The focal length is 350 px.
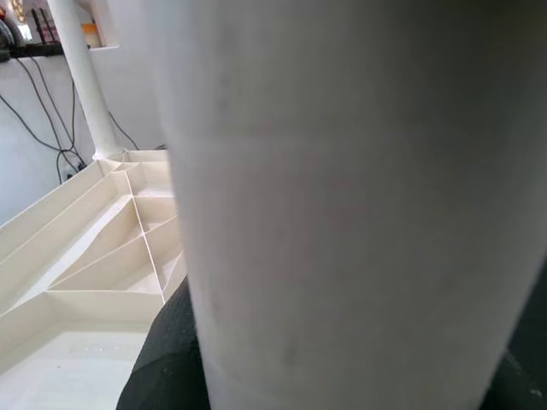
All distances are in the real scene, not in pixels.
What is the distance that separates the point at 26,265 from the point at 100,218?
8.3 cm

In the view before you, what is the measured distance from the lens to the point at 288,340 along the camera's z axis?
6.1cm

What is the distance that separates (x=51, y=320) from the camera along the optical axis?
0.939ft

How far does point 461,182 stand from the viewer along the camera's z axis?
0.049m

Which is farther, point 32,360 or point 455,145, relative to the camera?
point 32,360

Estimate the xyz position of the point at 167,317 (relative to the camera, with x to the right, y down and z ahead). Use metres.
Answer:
(-0.020, 0.021, 0.064)

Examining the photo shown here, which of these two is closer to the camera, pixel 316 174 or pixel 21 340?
pixel 316 174

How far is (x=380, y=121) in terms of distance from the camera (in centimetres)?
4.7

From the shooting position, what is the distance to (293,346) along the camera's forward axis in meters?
0.061

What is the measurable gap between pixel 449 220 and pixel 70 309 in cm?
31.7

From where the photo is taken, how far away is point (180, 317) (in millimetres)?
63

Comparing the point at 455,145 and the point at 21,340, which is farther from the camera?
the point at 21,340

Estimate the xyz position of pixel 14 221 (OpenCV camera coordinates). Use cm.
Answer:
(-28.0, 2.2, 37.3)

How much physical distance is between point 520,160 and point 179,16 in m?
0.060

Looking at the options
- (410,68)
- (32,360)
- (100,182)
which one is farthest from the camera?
(100,182)

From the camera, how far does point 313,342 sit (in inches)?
2.35

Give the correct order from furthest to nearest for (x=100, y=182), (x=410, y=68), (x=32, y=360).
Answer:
(x=100, y=182), (x=32, y=360), (x=410, y=68)

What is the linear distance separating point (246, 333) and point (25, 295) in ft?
1.105

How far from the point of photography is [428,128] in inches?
1.83

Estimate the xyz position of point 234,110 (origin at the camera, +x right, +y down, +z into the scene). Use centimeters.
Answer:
(-0.6, -1.3, 5.2)

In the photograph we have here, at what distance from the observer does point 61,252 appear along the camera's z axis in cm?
34.5

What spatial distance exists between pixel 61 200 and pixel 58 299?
174mm
